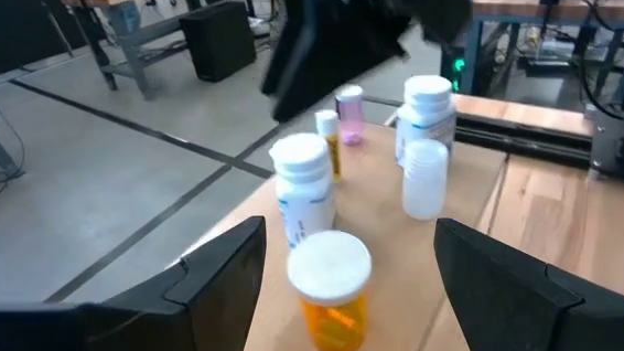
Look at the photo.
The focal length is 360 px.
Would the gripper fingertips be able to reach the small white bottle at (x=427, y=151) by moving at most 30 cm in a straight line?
yep

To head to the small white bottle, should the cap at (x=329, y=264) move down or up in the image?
up

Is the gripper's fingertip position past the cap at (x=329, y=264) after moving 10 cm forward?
yep

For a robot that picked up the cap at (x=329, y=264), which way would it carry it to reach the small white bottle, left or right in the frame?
right

